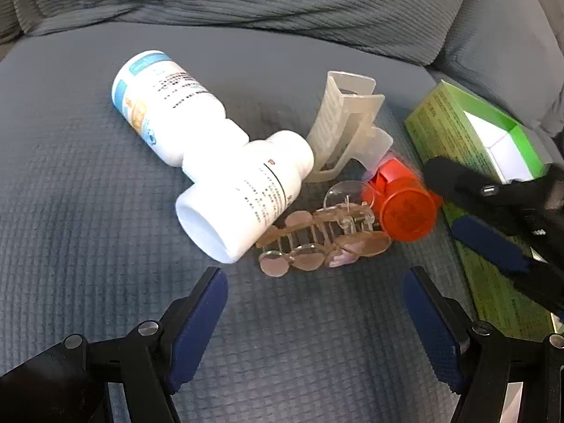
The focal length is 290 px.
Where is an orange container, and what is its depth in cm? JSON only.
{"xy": [405, 206], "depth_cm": 15.5}
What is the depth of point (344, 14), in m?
0.31
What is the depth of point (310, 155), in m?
0.18
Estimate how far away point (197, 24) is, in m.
0.27
